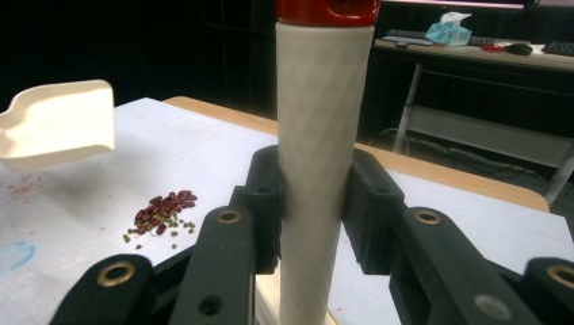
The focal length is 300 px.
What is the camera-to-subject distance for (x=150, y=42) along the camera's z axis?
1.395 m

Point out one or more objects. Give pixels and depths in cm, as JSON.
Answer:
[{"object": "dustpan", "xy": [57, 125], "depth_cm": 35.3}, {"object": "beans", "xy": [163, 206], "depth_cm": 36.2}]

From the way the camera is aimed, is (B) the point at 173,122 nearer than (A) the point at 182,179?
No

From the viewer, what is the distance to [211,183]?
41.2cm

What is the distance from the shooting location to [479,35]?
1632mm

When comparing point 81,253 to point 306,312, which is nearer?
point 306,312

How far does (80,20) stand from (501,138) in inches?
77.66

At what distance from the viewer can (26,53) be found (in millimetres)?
1002

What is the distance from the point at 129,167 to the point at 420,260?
18.14 inches

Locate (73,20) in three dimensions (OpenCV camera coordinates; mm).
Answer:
(-799, -531, 1097)

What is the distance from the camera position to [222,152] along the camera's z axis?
0.488m

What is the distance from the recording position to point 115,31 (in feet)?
4.071

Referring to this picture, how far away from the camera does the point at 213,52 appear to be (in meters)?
1.609

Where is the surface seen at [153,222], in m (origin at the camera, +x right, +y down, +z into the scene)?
(-0.152, 0.069, 0.337)

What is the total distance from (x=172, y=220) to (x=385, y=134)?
1689 millimetres

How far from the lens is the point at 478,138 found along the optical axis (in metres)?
1.549

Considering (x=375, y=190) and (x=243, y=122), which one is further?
(x=243, y=122)

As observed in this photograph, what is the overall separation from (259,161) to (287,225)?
2.3cm
